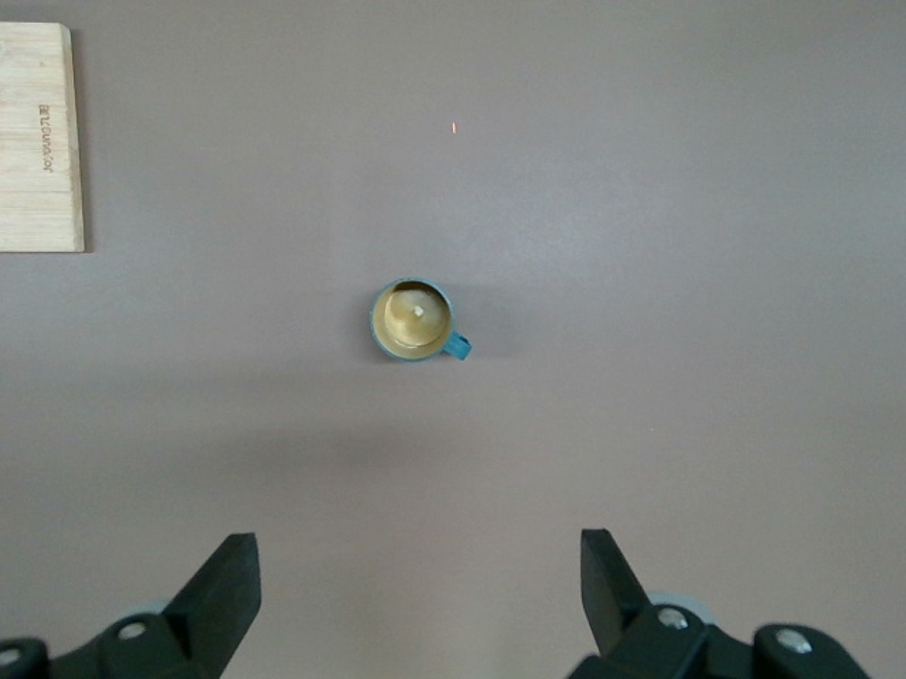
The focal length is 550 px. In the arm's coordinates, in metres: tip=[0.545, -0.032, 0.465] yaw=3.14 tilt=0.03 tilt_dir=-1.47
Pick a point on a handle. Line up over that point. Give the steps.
Handle: at (457, 345)
Spot straight below the gripper: (444, 360)
Gap right in the image ≈ 0.015 m
Gap up in the image ≈ 0.019 m
Image right, in the arm's axes = (cos(yaw), sin(yaw)) = (cos(3.14), sin(3.14)) = (-1.000, 0.002)
Image up, in the arm's axes = (-sin(yaw), cos(yaw)) = (-0.002, -1.000)
Move = gap right × image right + gap up × image up = 0.015 × (-1.000, 0.002) + 0.019 × (-0.002, -1.000) = (-0.015, -0.019) m
Target = tip + move = (0.545, -0.032) + (-0.015, -0.019) = (0.530, -0.051) m
Length of the move = √((-0.015)² + (-0.019)²) = 0.024 m
Lined up already (within 0.02 m)? 0.024 ≥ 0.02, so no
